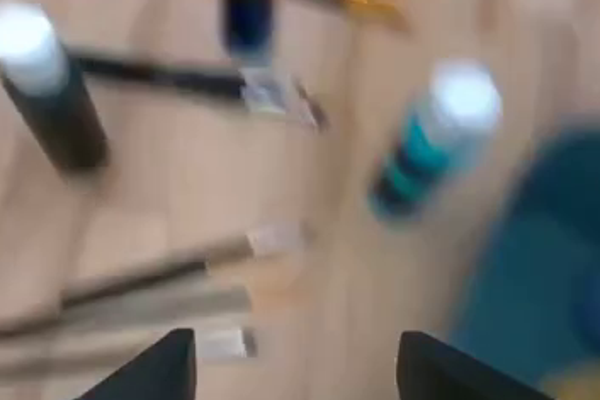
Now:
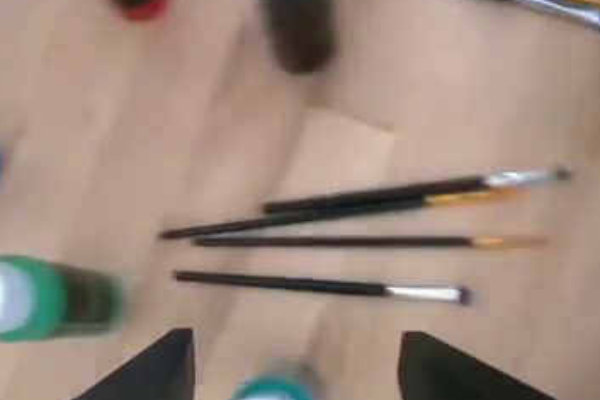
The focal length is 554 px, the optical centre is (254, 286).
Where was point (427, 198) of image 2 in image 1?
[207, 264]
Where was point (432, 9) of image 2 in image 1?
[184, 120]
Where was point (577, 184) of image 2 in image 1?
[321, 244]
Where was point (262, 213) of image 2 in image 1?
[61, 301]
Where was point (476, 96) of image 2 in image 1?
[231, 183]
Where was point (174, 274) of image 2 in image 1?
out of view
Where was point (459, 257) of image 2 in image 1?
[241, 315]
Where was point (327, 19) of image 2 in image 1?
[89, 132]
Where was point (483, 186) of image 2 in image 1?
[250, 247]
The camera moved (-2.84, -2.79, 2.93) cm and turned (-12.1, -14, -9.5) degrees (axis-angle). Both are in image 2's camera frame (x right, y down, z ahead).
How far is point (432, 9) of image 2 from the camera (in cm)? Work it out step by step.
Match in image 1: (184, 120)
Lens distortion: small
With the camera's turn undone = (184, 120) rotated by (12.1, 14, 9.5) degrees = (362, -18)
Parallax in x = 362 - 432 = -70 px
Pixels from centre = 362 - 254 = 108 px
Depth = (focal length * move right - pixels from centre * move ahead) / parallax = (554 * (-2.84) - 108 * 2.93) / (-70) = (-1573.36 - 316.44) / (-70) = -1889.8 / (-70) = 27.0 cm
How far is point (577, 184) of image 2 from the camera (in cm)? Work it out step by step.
Match in image 1: (321, 244)
Lens distortion: small
With the camera's turn undone = (321, 244) rotated by (12.1, 14, 9.5) degrees = (488, 141)
Parallax in x = 488 - 577 = -89 px
Pixels from centre = 488 - 254 = 234 px
Depth = (focal length * move right - pixels from centre * move ahead) / parallax = (554 * (-2.84) - 234 * 2.93) / (-89) = (-1573.36 - 685.62) / (-89) = -2258.98 / (-89) = 25.4 cm
